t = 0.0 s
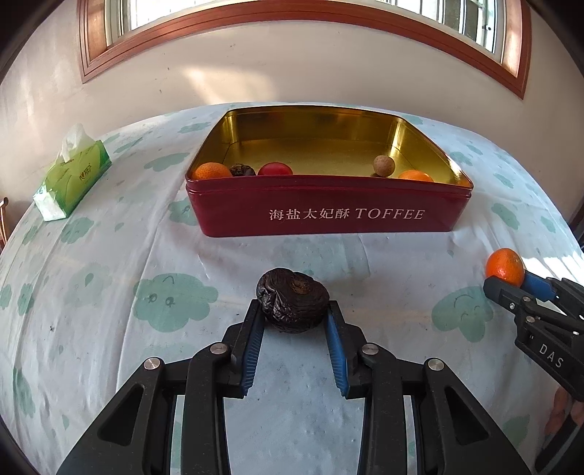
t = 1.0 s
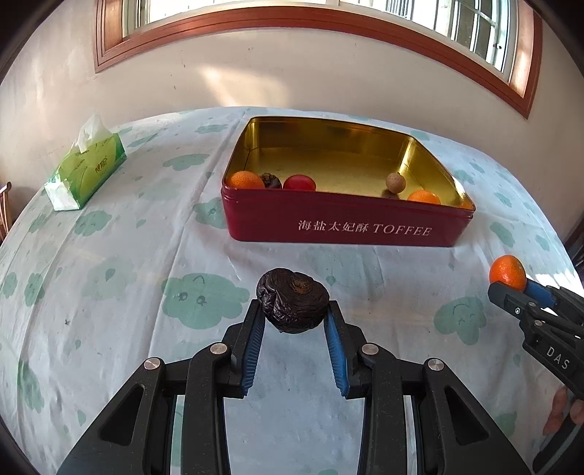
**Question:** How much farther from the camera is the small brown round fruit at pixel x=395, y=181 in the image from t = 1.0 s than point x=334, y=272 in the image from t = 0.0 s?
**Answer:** 0.083 m

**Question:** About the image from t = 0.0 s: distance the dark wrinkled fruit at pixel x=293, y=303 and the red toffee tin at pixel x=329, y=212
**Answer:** 0.076 m

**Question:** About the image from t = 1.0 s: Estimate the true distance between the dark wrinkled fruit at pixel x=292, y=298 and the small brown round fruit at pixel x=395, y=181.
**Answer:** 0.199 m

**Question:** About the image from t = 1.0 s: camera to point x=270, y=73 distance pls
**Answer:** 0.461 m

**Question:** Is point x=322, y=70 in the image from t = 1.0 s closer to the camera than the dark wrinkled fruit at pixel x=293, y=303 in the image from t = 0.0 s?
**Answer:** no

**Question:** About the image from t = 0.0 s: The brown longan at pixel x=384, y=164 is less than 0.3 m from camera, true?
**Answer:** yes

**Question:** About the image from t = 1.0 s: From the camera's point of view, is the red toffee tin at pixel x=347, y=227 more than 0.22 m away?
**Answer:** no

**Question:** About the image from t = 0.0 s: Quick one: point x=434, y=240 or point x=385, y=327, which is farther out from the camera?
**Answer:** point x=434, y=240

